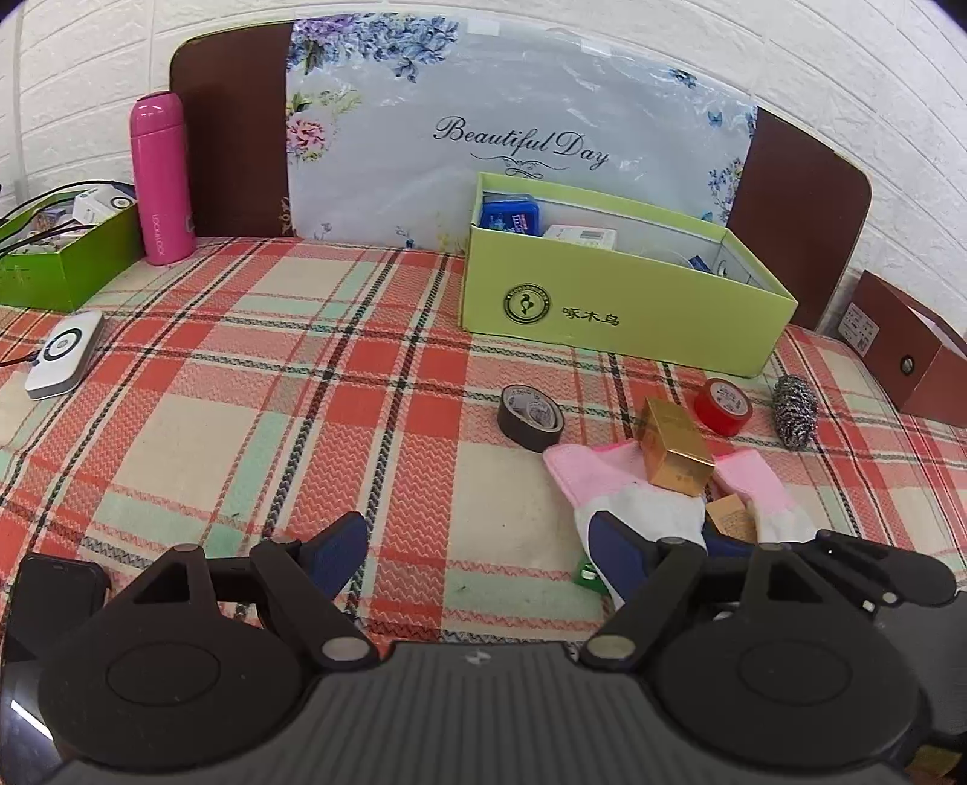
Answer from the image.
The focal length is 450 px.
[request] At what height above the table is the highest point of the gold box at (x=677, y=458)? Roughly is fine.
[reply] About 5 cm
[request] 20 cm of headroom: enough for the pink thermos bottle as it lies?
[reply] Yes
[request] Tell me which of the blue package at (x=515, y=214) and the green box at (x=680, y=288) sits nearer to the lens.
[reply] The green box
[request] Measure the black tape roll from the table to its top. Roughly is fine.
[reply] About 2 cm
